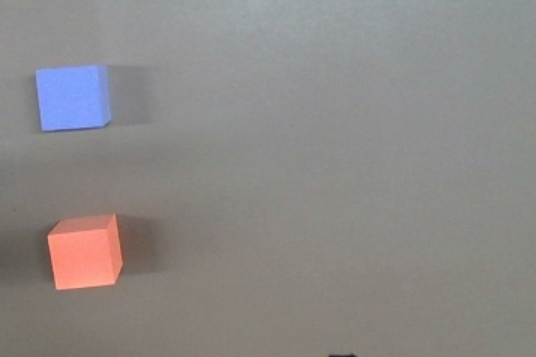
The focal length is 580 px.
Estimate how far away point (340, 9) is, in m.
0.60
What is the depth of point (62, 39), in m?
0.61
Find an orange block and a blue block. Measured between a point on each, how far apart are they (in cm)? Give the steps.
Orange block: at (83, 243), depth ≈ 58.8 cm
Blue block: at (74, 93), depth ≈ 56.1 cm
Difference in the image plane ≈ 14.9 cm
Depth difference = 58.8 - 56.1 = 2.7 cm
Straight-line distance = √(difference in the image plane² + depth difference²) = √(14.9² + 2.7²) = 15.1 cm
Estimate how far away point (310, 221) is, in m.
0.64
